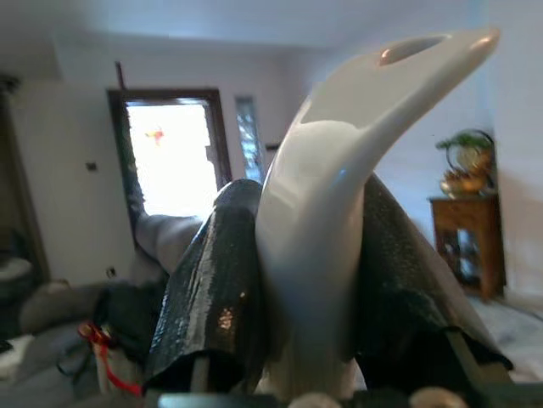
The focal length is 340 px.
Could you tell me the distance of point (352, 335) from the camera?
0.065m

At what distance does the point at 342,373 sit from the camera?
0.068 meters

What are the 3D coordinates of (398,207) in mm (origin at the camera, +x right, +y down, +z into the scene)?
(25, 2, 69)

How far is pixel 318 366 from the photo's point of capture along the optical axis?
0.067 metres

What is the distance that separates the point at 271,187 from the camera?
64 millimetres

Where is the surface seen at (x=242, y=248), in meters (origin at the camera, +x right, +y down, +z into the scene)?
(-0.006, 0.009, 0.063)

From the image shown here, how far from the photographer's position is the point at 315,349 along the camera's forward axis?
6.5cm

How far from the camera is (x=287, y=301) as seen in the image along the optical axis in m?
0.062

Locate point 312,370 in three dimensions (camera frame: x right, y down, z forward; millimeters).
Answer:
(8, 34, 67)

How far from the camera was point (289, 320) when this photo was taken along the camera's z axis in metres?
0.063

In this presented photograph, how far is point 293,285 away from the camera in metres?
0.060

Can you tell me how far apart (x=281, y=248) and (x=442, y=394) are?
0.049m

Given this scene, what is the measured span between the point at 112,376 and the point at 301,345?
93.6cm

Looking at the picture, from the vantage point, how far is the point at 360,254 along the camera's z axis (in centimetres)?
6.2

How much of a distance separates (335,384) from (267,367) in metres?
0.014
